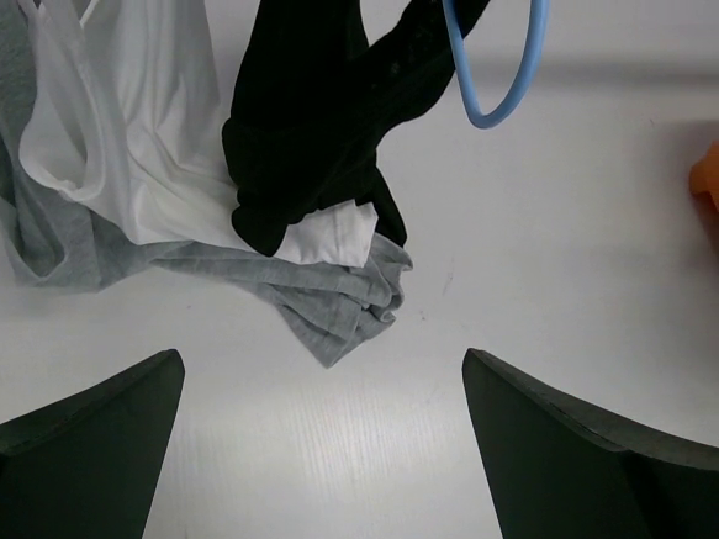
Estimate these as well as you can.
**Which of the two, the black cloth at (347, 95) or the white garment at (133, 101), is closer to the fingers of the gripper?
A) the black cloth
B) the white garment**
A

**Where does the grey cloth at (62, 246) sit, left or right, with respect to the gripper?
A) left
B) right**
A

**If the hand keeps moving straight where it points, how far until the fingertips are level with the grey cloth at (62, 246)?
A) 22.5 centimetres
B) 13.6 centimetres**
B

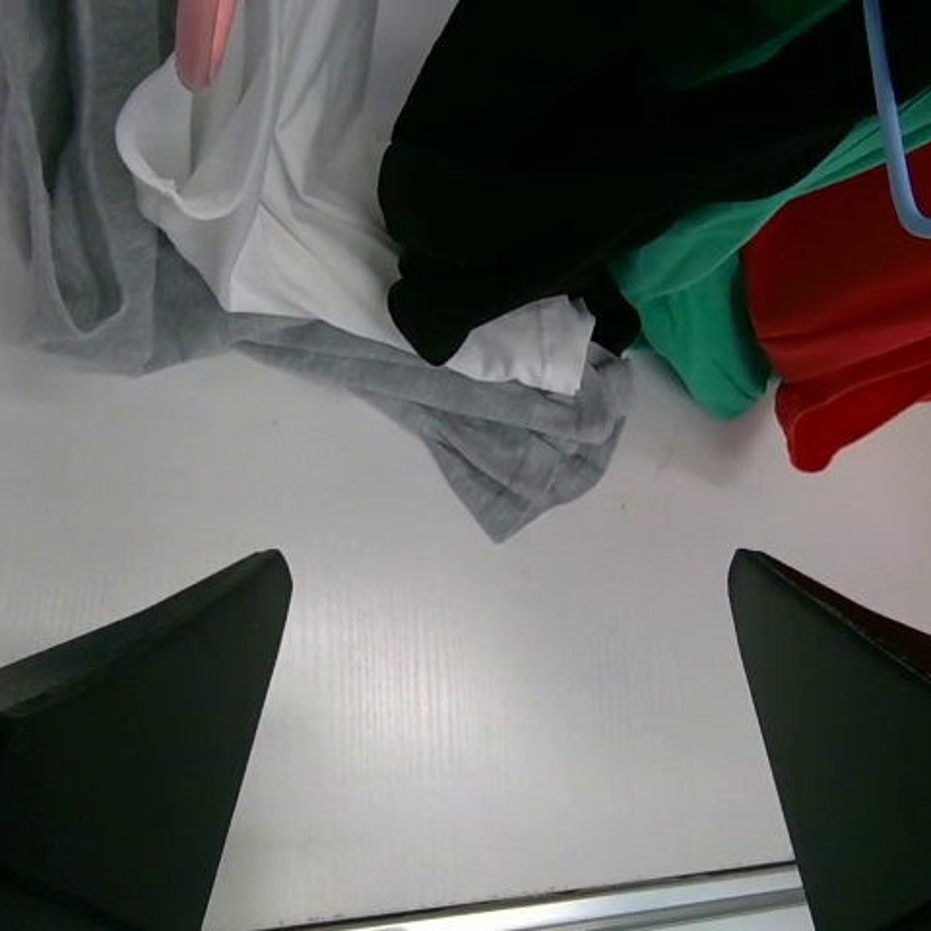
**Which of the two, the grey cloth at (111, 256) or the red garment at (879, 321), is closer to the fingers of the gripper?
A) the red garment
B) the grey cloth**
B

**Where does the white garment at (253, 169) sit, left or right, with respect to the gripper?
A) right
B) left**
B

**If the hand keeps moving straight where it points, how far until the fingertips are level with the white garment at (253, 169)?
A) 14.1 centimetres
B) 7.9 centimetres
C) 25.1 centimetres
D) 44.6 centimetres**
A

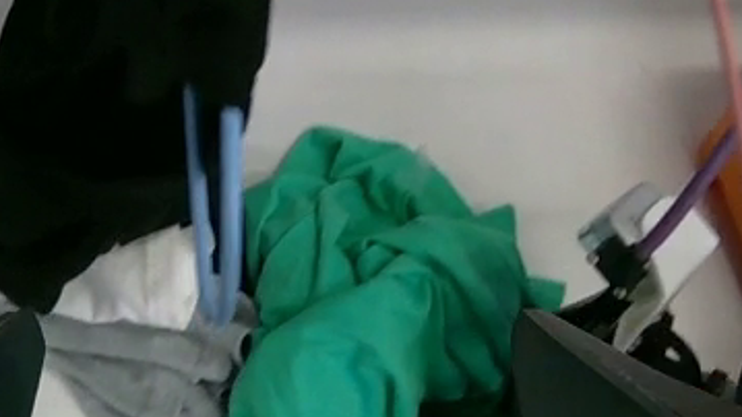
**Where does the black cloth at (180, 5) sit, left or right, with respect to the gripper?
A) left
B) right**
A

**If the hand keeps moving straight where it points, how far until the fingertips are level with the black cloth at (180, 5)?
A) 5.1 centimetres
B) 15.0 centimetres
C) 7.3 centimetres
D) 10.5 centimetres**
A

